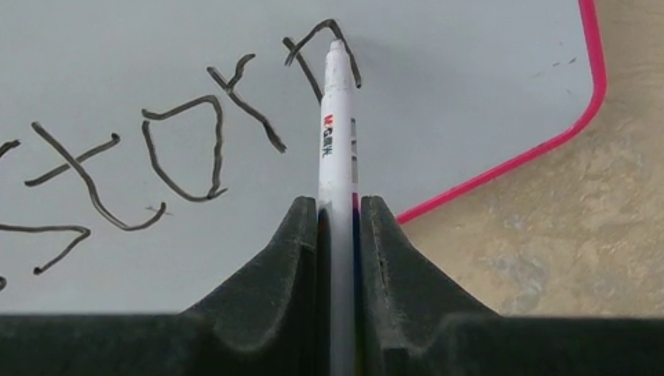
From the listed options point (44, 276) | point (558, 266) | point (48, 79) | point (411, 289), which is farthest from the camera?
point (558, 266)

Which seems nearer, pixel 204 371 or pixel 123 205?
pixel 204 371

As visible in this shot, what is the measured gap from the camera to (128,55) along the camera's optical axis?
190 mm

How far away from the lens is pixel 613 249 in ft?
0.915

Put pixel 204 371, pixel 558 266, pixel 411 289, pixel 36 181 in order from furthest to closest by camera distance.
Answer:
pixel 558 266, pixel 36 181, pixel 411 289, pixel 204 371

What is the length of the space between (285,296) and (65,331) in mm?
51

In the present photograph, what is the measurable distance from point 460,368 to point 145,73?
18.3 centimetres

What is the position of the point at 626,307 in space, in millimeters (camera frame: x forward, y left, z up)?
(276, -136, -55)

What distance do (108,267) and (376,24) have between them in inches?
5.78

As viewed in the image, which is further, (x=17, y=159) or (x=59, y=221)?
(x=59, y=221)

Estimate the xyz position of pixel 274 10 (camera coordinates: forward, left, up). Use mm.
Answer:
(191, 18, 58)

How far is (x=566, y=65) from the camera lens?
0.233m

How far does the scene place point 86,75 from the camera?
0.628 feet

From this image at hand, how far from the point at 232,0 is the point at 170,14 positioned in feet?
0.064

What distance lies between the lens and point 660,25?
0.283 m

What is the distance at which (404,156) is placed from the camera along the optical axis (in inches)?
9.70

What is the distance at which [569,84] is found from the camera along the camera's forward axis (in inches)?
9.44

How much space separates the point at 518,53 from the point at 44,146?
0.174m

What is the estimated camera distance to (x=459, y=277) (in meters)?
0.291

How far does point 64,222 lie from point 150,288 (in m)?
0.051

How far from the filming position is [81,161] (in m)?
0.213

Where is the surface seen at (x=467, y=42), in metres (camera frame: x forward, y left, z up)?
(0.215, -0.050, 0.053)

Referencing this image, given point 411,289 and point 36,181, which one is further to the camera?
point 36,181
